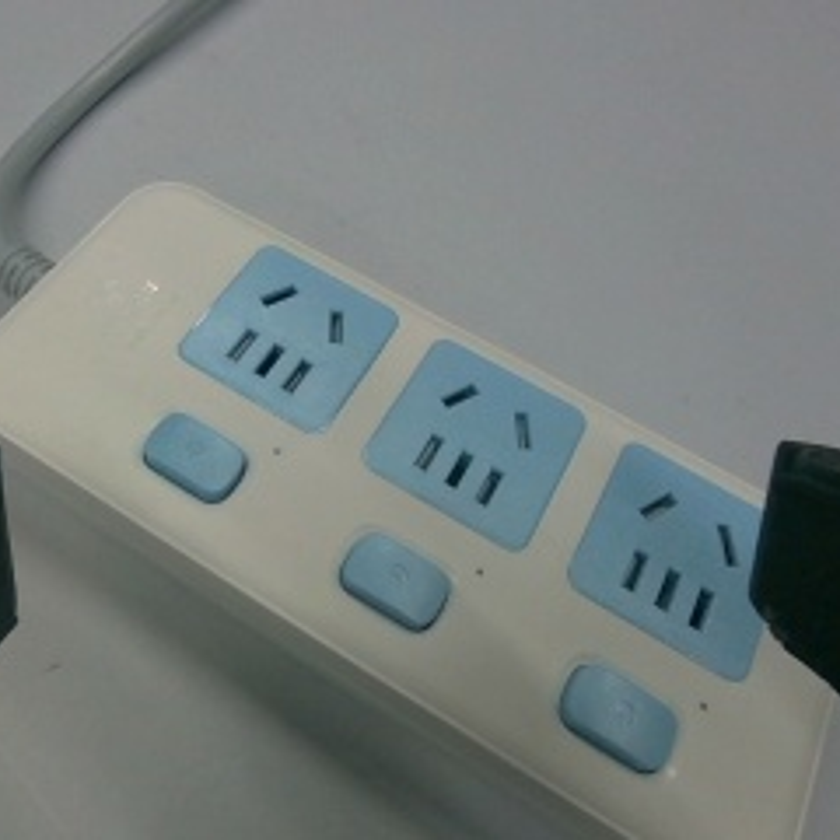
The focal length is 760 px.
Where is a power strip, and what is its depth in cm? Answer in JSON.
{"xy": [411, 509], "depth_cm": 13.8}
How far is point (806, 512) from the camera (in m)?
0.081
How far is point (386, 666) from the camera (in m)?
0.125
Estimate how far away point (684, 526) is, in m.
0.140
